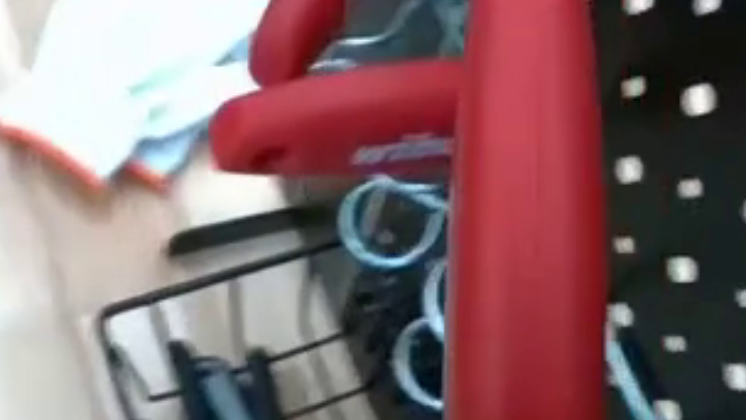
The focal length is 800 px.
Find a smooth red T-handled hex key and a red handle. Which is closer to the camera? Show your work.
Smooth red T-handled hex key: pixel (526, 288), depth ≈ 7.7 cm
Red handle: pixel (303, 20), depth ≈ 14.9 cm
Comparison: 7.7 < 14.9
Answer: smooth red T-handled hex key
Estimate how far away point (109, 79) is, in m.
0.38
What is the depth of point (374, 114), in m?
0.14
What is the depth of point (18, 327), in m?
0.35
